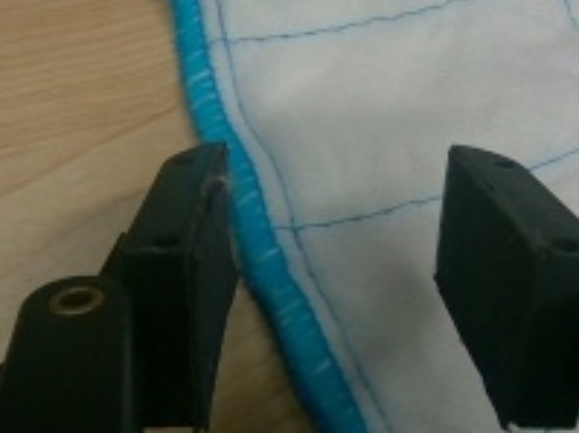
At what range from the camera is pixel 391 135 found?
136mm

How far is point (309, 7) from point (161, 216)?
8.8 centimetres

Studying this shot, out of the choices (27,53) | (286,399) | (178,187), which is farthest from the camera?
(27,53)

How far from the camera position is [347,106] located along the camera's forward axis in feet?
0.452

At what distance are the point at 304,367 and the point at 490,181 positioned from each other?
0.156ft

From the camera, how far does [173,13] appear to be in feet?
0.469

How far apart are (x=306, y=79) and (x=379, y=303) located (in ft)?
0.172

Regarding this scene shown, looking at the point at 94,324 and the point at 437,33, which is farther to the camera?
the point at 437,33

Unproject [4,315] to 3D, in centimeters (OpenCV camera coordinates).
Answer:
(-4.9, 1.7, 11.0)

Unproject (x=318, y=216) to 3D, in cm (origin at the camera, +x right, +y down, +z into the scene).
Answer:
(0.6, 0.0, 12.6)

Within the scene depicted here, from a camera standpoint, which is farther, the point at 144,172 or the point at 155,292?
the point at 144,172

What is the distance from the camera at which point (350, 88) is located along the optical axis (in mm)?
140

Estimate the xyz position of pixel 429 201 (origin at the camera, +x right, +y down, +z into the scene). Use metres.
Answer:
(0.029, -0.003, 0.130)

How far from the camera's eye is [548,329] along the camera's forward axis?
74 millimetres

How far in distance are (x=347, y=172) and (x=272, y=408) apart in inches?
1.93

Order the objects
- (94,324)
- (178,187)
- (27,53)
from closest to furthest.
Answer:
1. (94,324)
2. (178,187)
3. (27,53)

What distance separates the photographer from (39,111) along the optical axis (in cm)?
12.7

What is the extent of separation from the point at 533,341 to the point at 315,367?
47 millimetres

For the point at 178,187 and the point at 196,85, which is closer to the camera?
the point at 178,187

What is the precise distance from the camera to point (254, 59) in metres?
0.140

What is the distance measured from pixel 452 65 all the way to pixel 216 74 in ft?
0.181

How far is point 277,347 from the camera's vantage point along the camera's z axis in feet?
0.375

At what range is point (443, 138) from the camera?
138 mm
